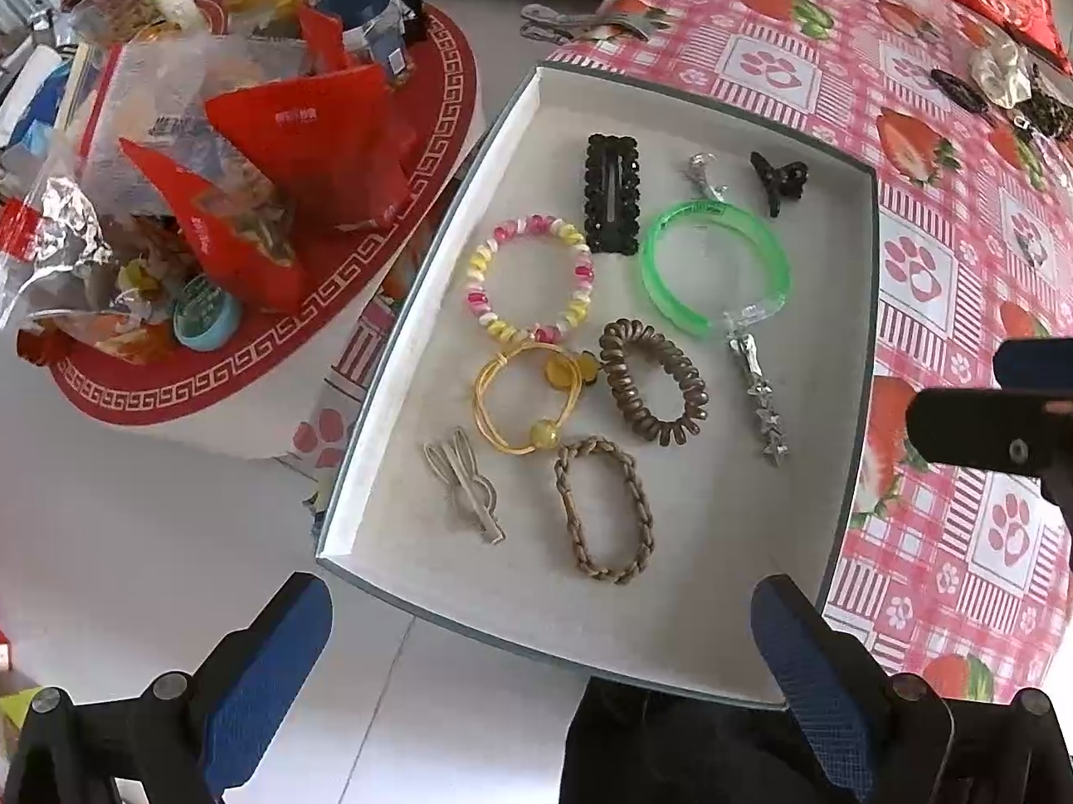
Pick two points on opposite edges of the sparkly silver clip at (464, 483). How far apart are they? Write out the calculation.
Actual span: about 5.2 cm
Edge pixels: (442, 441), (496, 543)
Span in the image = sqrt((496 - 442)^2 + (543 - 441)^2) = 115 px
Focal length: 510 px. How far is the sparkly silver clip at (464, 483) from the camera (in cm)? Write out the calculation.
Depth = focal length * actual span / span in the image = 510 * 5.2 / 115 = 23.1 cm
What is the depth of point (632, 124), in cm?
26.1
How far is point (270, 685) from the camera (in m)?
0.076
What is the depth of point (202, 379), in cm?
46.2
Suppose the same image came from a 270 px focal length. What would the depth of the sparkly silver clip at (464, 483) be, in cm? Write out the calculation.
Depth = focal length * actual span / span in the image = 270 * 5.2 / 115 = 12.2 cm
